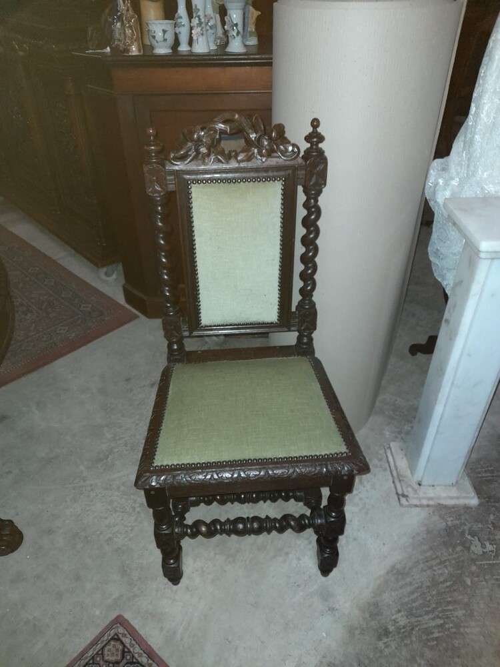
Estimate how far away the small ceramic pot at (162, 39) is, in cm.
191.6
